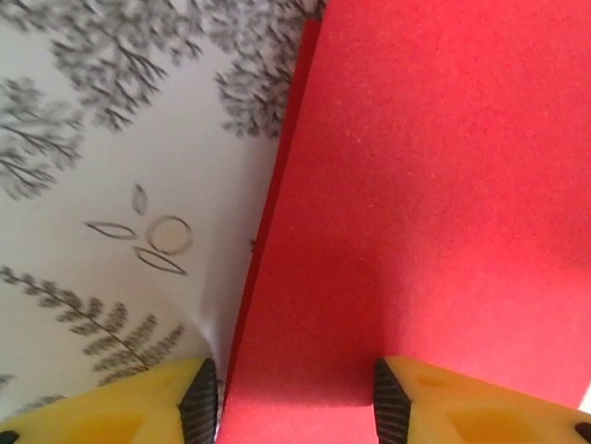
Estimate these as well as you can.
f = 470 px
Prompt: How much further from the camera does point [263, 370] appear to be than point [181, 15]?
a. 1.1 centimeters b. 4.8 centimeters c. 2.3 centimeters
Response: c. 2.3 centimeters

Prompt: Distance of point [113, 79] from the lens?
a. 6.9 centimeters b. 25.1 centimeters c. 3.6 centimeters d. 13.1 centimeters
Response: a. 6.9 centimeters

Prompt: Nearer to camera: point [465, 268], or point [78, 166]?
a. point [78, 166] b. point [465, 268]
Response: a. point [78, 166]

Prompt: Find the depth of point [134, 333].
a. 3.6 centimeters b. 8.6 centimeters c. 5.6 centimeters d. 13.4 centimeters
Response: b. 8.6 centimeters

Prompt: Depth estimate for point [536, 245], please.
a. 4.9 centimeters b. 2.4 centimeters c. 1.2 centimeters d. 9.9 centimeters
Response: d. 9.9 centimeters

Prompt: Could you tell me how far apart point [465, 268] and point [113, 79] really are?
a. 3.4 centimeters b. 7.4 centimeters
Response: b. 7.4 centimeters

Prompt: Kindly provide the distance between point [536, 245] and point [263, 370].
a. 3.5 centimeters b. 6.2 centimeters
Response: b. 6.2 centimeters

